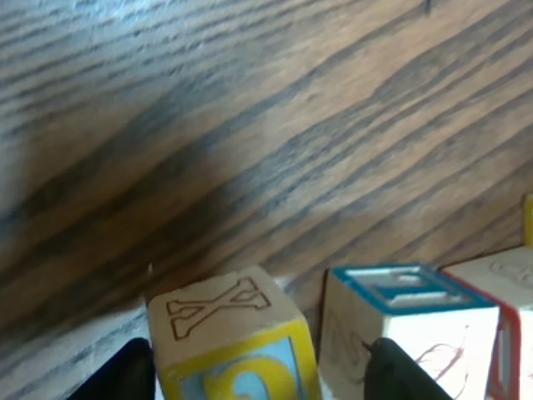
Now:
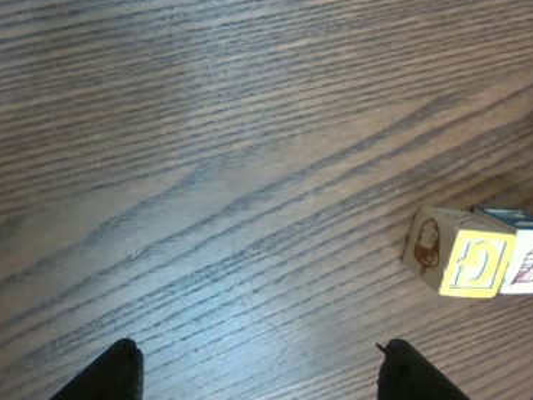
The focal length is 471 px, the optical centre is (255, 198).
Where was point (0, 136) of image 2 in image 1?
out of view
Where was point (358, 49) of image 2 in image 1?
out of view
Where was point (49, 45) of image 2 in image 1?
out of view
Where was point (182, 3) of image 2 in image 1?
out of view
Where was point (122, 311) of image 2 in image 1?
out of view
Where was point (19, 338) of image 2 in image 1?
out of view
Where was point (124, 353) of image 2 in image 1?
on the gripper
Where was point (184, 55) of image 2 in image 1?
out of view
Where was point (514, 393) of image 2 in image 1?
out of view
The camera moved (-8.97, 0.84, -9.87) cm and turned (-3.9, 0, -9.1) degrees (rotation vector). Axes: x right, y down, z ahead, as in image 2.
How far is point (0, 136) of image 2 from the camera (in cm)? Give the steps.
Same point in image 1: out of view, so can't triangulate
Depth ≈ 16.4 cm
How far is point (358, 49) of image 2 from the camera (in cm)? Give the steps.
Same point in image 1: out of view, so can't triangulate
Depth ≈ 18.5 cm
